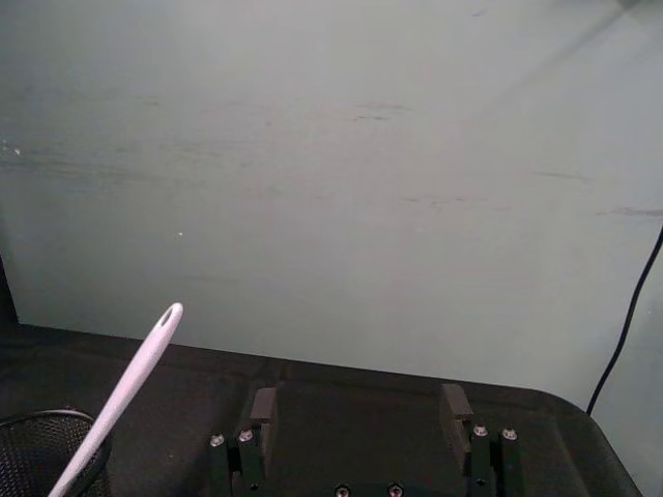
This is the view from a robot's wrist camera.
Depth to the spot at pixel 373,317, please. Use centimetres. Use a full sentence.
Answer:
The estimated depth of the spot at pixel 373,317 from the camera is 78.6 centimetres.
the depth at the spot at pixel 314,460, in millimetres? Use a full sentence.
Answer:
From the lens, the spot at pixel 314,460 is about 347 millimetres away.
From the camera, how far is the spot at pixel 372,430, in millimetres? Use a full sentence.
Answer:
Seen from the camera, the spot at pixel 372,430 lies at a depth of 381 millimetres.
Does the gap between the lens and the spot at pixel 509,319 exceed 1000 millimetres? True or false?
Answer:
false
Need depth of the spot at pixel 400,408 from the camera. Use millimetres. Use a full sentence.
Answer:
In this image, the depth of the spot at pixel 400,408 is roughly 408 millimetres.
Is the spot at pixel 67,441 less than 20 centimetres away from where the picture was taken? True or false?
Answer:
false
